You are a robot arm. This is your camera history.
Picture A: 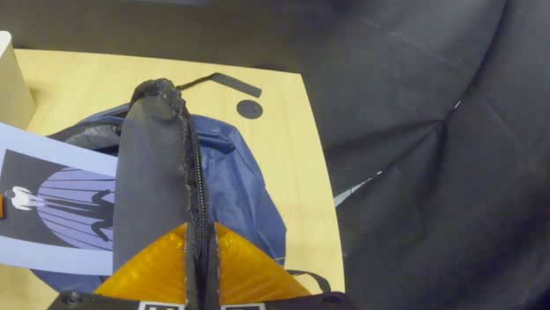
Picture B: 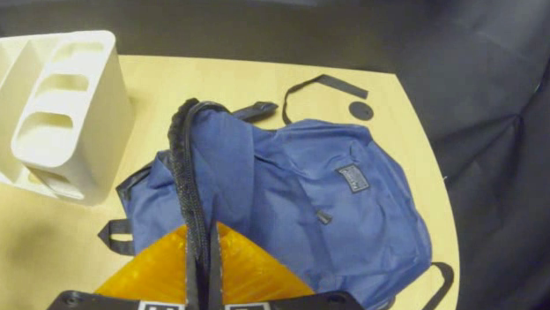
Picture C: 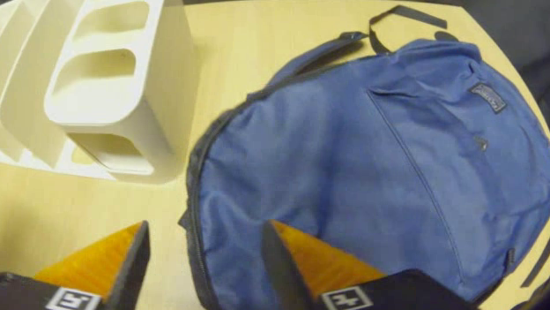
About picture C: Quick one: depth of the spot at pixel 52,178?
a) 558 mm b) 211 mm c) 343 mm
c
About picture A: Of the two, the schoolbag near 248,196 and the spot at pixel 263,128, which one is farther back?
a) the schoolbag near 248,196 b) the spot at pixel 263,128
b
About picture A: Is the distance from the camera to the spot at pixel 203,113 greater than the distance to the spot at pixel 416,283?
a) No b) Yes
a
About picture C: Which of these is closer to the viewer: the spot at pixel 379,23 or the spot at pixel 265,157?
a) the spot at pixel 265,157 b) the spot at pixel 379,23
a
